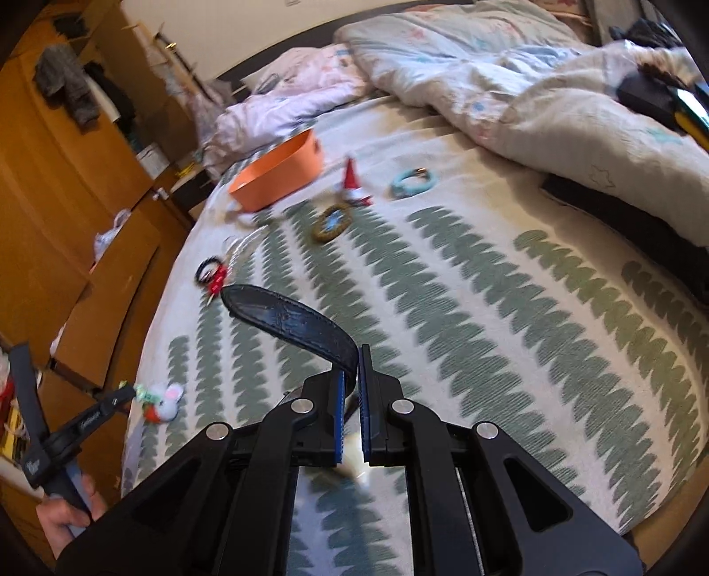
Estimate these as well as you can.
Which would the camera see as farther away: the spot at (465,332) or the spot at (217,179)? Use a full sentence.
Depth comparison of the spot at (465,332) and the spot at (217,179): the farther is the spot at (217,179).
the depth at the spot at (323,418)? No need to be exact. Use a full sentence.
The range from the camera to the spot at (323,418) is 7 cm.
How far apart, point to point, are the spot at (323,418) and the spot at (374,223)? No need to be exact. Use a full sentence.
The distance of the spot at (323,418) from the spot at (374,223) is about 26 cm.
Taking 60 cm as the threshold, is the spot at (374,223) beyond it from the camera? (yes/no)
No.
Tell me the distance from the camera to the spot at (481,106). No need to be exact. Use a full sentence.
Seen from the camera, the spot at (481,106) lies at a depth of 33 cm.
Which is at a greater distance from the camera, the spot at (531,437) or the spot at (223,77)? Use a full sentence.
For the spot at (531,437) versus the spot at (223,77), the deeper object is the spot at (223,77).
How far apart, point to point, are the spot at (223,77) and the spot at (481,106)? No need to be exact. Use a full sentence.
The distance separating the spot at (223,77) and the spot at (481,106) is roughly 163 cm.
